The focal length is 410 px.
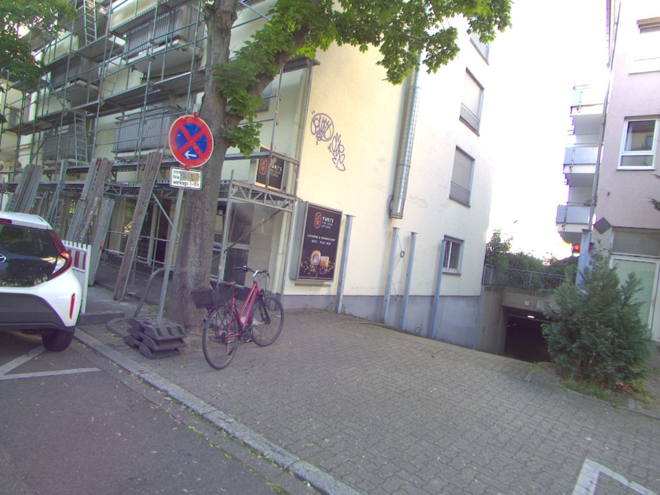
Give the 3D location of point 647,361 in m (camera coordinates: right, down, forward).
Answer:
(4.25, 1.47, 5.33)

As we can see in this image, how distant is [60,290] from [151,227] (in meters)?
8.47

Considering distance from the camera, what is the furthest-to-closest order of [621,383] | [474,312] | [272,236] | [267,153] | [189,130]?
[474,312] → [272,236] → [267,153] → [621,383] → [189,130]

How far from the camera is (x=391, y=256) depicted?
37.5 feet

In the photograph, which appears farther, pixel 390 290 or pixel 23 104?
pixel 23 104

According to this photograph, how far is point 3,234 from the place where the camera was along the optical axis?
4.30 m

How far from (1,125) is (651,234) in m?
28.7

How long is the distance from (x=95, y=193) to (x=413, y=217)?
869 centimetres

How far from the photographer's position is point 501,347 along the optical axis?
22.1 metres

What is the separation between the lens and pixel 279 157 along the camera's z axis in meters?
7.57

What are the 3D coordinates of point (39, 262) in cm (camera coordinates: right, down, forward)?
(-312, 15, 444)

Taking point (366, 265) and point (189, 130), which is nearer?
point (189, 130)

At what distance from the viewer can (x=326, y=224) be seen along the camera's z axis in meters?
9.07

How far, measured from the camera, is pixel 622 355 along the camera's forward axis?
5.31 meters

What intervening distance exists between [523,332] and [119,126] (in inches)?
1124

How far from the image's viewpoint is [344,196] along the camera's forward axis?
32.3 feet

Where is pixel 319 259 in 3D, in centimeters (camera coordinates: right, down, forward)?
(-22, 26, 902)

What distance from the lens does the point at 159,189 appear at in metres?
9.89

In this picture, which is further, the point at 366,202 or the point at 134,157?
the point at 134,157

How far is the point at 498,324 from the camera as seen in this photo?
68.2 ft

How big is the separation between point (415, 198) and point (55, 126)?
15.1 meters

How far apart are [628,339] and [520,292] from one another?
16612 millimetres

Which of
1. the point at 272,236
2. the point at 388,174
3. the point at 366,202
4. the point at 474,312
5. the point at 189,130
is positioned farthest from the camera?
the point at 474,312
